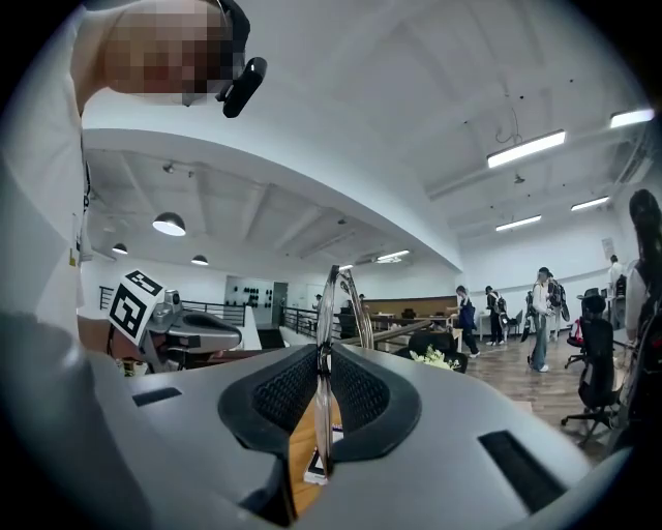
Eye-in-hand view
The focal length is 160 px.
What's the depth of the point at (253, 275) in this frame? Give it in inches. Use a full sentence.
The estimated depth of the point at (253, 275) from the camera is 241.5 in.
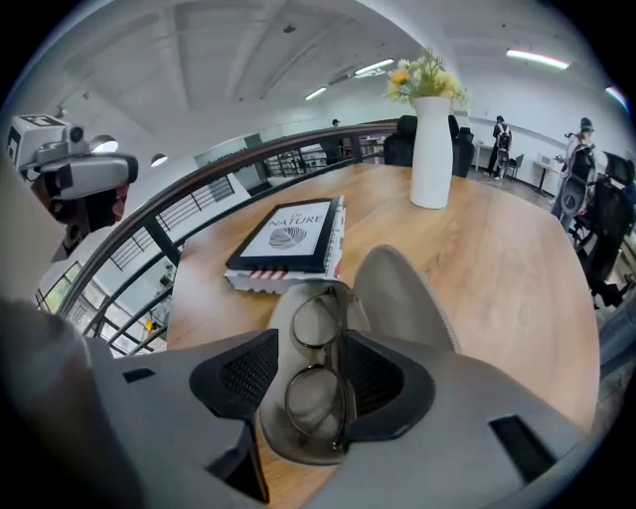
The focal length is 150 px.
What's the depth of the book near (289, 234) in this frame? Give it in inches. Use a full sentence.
The estimated depth of the book near (289, 234) from the camera is 9.5 in.
